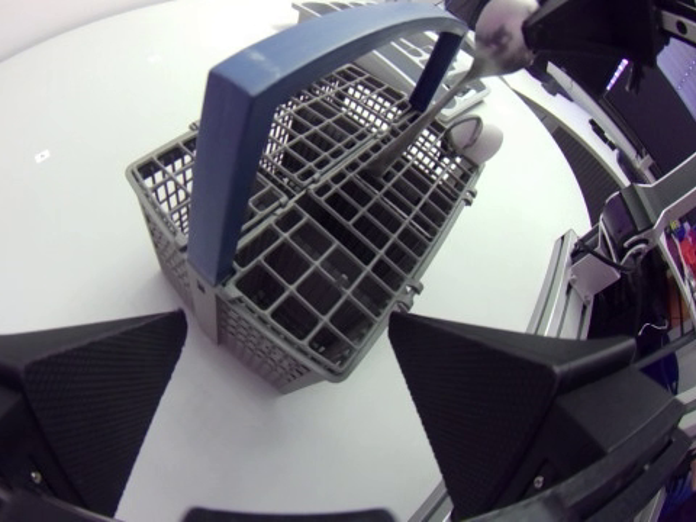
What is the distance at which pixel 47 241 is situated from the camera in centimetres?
19.9

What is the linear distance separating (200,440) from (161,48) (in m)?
0.531

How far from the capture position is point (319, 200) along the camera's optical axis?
163mm

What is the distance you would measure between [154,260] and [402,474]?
0.271 metres

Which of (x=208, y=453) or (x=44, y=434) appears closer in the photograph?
(x=44, y=434)

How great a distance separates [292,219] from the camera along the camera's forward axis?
15.5 cm

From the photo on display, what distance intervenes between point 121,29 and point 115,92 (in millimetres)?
234

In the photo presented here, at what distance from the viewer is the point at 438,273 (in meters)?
0.335

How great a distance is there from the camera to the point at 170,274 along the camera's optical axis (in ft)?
0.688

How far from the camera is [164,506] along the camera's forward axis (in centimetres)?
15.5

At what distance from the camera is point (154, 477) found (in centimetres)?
16.3

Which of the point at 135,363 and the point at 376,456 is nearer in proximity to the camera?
the point at 135,363

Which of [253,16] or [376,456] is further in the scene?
[253,16]

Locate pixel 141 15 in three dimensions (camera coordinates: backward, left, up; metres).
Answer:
(-0.415, 0.385, 0.488)

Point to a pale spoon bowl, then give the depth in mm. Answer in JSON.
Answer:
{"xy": [477, 138], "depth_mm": 223}

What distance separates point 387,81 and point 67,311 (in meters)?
0.531

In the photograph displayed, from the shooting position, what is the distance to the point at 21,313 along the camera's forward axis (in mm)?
165

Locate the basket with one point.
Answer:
(271, 313)

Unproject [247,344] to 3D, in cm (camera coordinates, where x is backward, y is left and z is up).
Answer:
(-17.4, 5.5, -4.8)
